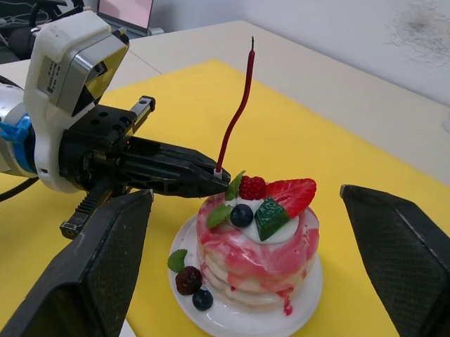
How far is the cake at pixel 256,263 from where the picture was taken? About 16 cm
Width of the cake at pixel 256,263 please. About 7 cm
